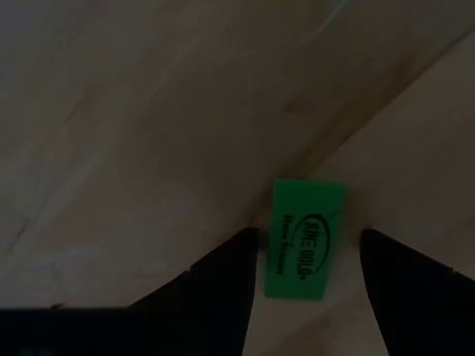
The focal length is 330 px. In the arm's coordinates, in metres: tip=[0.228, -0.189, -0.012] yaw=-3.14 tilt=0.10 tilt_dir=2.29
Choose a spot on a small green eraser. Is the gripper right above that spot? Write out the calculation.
Small green eraser: at (304, 239)
Going straight down, the gripper lands at: (313, 244)
Error right in the image ~ -0.003 m
Error up in the image ~ 0.002 m
Image right, in the arm's axes = (cos(yaw), sin(yaw)) = (cos(-3.14), sin(-3.14)) = (-1.000, -0.002)
Image up, in the arm's axes = (-sin(yaw), cos(yaw)) = (0.002, -1.000)
Move = error right * image right + error up * image up = -0.003 * (-1.000, -0.002) + 0.002 * (0.002, -1.000) = (0.003, -0.002) m
Goal = tip + move = (0.228, -0.189) + (0.003, -0.002) = (0.231, -0.191) m
Distance to move = sqrt(0.003**2 + (-0.002)**2) = 0.004 m
Lined up (within 0.02 m)? 0.004 < 0.02, so yes
